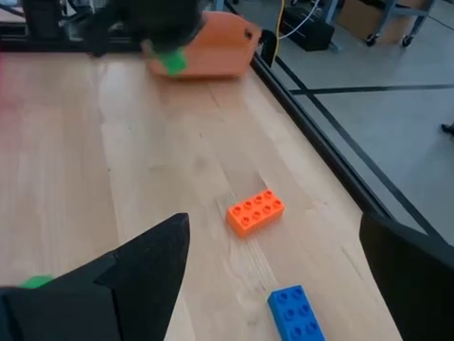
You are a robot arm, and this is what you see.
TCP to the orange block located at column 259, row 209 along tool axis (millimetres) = 214
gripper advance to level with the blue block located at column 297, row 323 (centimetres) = 11
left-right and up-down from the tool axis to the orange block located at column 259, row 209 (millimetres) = right: 5; down: 107
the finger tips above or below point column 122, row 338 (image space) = above
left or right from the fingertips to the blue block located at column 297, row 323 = right
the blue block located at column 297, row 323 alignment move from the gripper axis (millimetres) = right: 34; down: 162
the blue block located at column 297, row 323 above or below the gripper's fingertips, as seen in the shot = below
